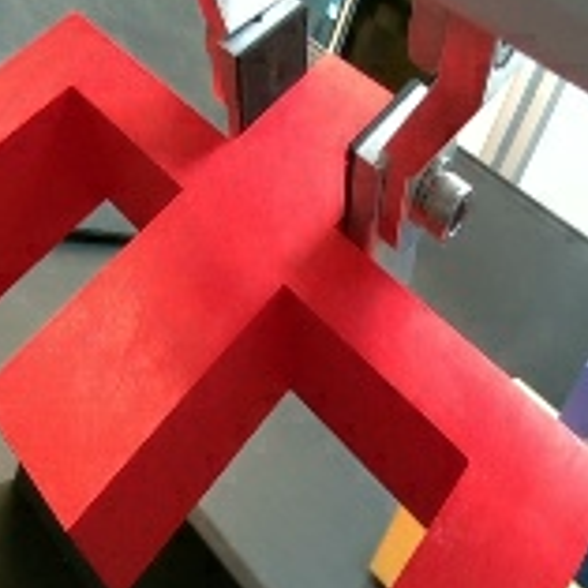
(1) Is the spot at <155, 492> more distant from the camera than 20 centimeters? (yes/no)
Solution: No
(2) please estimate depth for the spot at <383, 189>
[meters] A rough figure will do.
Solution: Approx. 0.12 meters
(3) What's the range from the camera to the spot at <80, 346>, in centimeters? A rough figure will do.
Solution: Approx. 11 centimeters
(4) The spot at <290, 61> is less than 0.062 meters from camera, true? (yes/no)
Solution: No
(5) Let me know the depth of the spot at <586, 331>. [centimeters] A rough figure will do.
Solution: Approx. 50 centimeters
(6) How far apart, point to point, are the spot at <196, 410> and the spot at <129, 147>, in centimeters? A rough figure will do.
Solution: Approx. 6 centimeters
